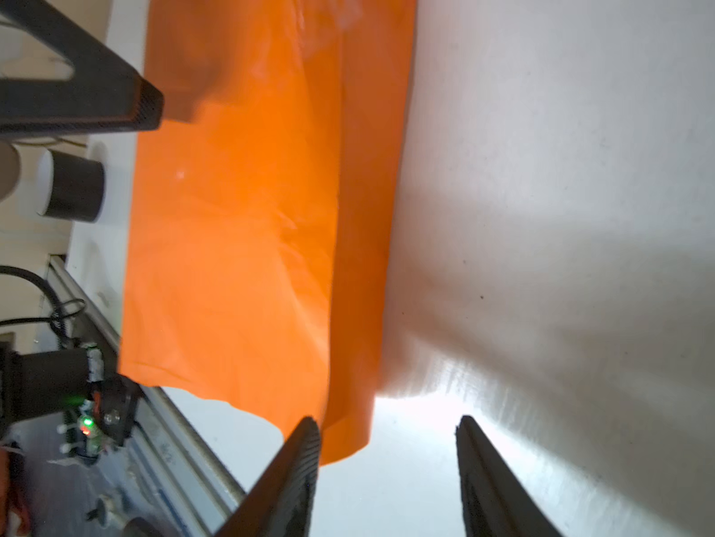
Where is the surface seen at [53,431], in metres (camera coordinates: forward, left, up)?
(0.469, 0.426, -0.213)

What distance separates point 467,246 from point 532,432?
8.1cm

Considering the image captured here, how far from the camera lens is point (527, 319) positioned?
12.6 cm

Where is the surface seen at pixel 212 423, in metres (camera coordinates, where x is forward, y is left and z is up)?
(0.265, 0.120, -0.120)

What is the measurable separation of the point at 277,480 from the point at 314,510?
0.498 feet

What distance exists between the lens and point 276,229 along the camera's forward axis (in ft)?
0.382

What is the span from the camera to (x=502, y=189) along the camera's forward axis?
13.3 centimetres

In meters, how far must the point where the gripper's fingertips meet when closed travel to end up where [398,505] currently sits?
0.092

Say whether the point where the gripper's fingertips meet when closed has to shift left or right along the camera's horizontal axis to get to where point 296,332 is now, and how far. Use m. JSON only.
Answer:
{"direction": "left", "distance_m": 0.032}

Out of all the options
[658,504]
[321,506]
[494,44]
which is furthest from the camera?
[321,506]

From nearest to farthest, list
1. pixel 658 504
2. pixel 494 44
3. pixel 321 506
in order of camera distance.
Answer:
1. pixel 658 504
2. pixel 494 44
3. pixel 321 506

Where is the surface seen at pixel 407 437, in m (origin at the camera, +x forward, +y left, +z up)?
(0.157, -0.027, -0.082)

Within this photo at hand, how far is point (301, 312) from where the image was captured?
116mm

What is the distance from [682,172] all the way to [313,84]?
137 millimetres

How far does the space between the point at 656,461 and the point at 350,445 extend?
0.114 metres

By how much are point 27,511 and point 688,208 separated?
34.07 inches

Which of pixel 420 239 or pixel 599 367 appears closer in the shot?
pixel 599 367

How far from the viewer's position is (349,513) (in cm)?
17.6

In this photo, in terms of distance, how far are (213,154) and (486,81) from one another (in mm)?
131

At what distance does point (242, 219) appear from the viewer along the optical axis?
126 millimetres

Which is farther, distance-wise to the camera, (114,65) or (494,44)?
(494,44)

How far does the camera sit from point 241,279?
13.0 cm

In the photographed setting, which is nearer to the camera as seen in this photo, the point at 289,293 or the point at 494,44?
the point at 289,293

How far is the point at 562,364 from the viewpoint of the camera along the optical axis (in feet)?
0.388

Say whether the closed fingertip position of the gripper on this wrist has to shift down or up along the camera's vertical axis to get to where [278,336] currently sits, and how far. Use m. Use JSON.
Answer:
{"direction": "up", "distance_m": 0.024}

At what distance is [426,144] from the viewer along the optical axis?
15.6 centimetres

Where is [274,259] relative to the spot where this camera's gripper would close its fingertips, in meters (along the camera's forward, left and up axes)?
(0.023, 0.041, 0.053)
